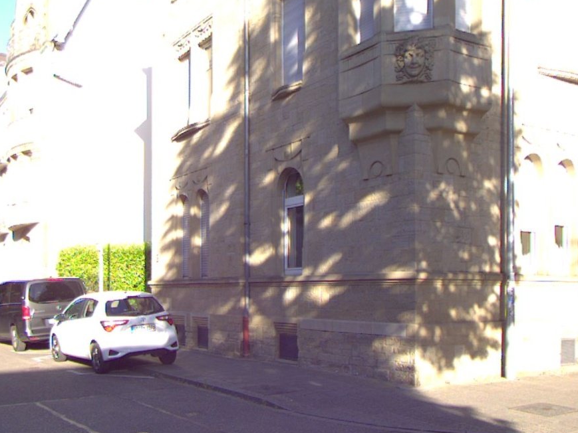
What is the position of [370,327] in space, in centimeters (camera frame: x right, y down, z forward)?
(133, 179, 1100)

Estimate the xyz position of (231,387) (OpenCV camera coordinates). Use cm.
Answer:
(-88, 250, 974)

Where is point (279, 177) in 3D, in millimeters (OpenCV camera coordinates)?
(-226, -768, 13754)

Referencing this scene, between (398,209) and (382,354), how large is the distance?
7.44ft

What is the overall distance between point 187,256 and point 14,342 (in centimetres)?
525

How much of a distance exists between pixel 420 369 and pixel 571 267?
4456 mm

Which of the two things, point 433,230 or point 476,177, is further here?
point 476,177

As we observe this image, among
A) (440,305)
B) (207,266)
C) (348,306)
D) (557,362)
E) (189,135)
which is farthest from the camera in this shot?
(189,135)

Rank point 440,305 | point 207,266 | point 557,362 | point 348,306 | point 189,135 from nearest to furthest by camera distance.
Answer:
point 440,305, point 348,306, point 557,362, point 207,266, point 189,135

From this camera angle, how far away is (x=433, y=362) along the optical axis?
1063cm

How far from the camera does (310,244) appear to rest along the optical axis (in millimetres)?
12520

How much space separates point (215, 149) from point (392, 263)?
5.95 meters

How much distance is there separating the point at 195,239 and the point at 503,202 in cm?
752

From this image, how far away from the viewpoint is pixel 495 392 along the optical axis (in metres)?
9.53

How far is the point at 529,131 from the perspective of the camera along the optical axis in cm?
1246

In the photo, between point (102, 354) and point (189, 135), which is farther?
point (189, 135)

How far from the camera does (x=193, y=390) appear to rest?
9.77 meters

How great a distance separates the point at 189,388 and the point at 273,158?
5.43 m

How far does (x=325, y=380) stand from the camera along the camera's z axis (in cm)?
1026

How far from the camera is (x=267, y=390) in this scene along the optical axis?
30.9 ft

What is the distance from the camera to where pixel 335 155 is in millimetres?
12047

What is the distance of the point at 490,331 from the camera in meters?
11.5

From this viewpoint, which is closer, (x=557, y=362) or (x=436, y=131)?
(x=436, y=131)
